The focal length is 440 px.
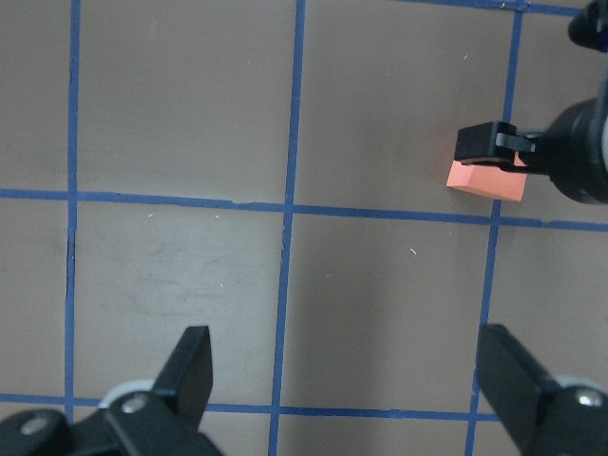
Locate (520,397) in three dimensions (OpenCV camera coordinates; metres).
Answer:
(0.053, 0.044, 0.113)

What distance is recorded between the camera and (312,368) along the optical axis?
522 millimetres

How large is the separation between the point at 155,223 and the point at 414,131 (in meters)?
0.308

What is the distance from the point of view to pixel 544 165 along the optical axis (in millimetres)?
318

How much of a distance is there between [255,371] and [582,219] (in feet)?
1.387

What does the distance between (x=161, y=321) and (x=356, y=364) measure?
0.762 ft

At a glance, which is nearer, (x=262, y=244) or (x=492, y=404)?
(x=492, y=404)

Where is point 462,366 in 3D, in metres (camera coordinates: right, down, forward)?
(0.180, 0.167, 0.530)

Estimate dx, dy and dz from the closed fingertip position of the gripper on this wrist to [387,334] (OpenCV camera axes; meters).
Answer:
(0.077, 0.089, 0.363)

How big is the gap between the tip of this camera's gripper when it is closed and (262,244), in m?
0.353

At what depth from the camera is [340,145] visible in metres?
0.497

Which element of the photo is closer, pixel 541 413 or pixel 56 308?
pixel 541 413

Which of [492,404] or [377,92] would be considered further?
[377,92]

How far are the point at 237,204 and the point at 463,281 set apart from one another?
27.5 cm

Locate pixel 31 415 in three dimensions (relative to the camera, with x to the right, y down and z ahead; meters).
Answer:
(-0.059, 0.040, 0.093)

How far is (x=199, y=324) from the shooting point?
51.1 cm

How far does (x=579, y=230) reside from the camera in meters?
0.520

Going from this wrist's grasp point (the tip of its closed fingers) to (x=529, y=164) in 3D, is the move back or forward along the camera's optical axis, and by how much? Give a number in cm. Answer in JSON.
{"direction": "forward", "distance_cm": 19.6}

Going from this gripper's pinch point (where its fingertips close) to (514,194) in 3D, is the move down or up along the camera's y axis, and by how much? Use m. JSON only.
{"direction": "up", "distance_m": 0.071}

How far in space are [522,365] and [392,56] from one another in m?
0.437

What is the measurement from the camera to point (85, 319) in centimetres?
50.5

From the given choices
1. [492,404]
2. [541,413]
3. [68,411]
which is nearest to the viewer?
[541,413]

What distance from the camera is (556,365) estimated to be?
536mm

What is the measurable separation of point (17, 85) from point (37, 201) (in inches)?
4.98

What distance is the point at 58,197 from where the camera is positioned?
1.606ft

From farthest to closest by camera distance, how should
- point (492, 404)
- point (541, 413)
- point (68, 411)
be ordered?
point (68, 411)
point (492, 404)
point (541, 413)

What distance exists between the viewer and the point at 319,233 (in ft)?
1.660
